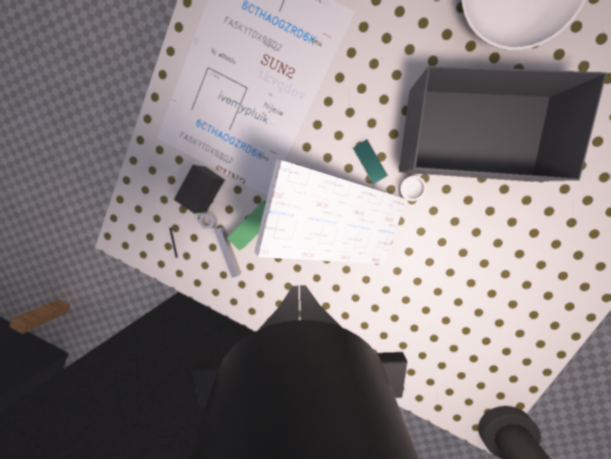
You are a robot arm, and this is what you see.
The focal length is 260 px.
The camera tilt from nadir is 11°.
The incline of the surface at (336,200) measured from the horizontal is 39°.
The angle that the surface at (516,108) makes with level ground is 0°.
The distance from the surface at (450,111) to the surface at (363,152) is 13.6 centimetres.
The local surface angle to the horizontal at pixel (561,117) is 90°.
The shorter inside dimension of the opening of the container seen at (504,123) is 11.6 centimetres.
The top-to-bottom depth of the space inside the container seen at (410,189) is 1.4 centimetres.
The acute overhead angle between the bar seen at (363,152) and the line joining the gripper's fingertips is 60°.
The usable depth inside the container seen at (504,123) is 7.5 centimetres.
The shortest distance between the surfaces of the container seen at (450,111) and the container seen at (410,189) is 0.5 centimetres.
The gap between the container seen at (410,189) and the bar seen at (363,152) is 2.2 centimetres.
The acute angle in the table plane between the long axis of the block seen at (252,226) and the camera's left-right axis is 44°.
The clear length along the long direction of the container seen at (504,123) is 19.0 centimetres.
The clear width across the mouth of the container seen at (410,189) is 3.2 centimetres.
